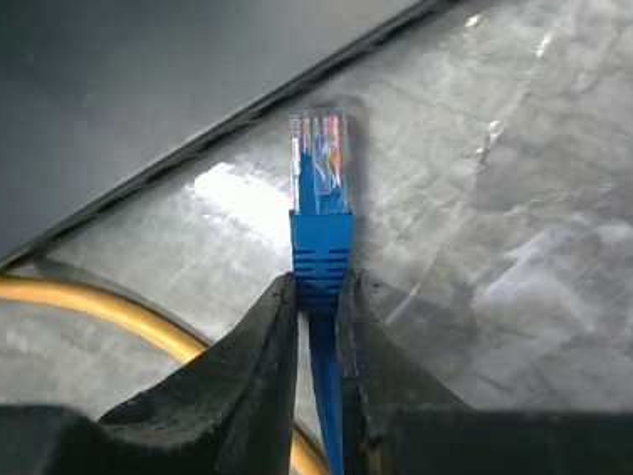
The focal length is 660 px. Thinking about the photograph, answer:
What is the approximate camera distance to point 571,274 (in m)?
0.138

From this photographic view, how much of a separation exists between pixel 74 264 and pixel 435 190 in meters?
0.094

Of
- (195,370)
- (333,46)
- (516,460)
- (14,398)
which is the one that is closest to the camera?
(516,460)

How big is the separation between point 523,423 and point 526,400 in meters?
0.120

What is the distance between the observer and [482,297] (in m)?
0.144

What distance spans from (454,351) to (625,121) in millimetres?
61

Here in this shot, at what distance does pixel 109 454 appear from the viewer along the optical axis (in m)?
0.036

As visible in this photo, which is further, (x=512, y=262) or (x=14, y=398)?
(x=14, y=398)

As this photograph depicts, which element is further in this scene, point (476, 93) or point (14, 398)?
point (14, 398)

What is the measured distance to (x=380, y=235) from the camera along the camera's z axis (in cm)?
14.7

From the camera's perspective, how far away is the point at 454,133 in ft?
0.454

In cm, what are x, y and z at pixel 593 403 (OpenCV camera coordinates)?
(6.0, 3.6, 14.2)

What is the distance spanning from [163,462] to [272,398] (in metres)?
0.038

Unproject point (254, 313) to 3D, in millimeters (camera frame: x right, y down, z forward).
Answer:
(-11, 13, 120)

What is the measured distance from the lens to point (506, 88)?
133 mm

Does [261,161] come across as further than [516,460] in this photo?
Yes

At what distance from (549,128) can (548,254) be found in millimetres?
26

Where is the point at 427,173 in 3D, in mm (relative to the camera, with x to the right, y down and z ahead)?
(24, -14, 142)

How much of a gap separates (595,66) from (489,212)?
3.6 centimetres

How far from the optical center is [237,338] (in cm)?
10.5

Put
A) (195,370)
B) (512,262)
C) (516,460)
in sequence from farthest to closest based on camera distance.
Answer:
(512,262) → (195,370) → (516,460)

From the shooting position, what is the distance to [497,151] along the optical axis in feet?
0.448

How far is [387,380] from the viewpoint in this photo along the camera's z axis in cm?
8.7
